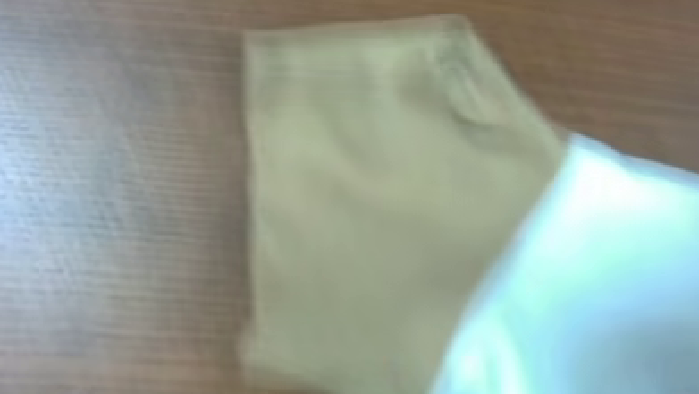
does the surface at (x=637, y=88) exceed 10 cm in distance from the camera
Yes
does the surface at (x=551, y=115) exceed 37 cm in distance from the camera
No
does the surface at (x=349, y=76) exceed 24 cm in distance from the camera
No
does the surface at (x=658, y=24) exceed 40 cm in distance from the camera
No
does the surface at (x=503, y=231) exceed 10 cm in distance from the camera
Yes
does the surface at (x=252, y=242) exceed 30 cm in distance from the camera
No
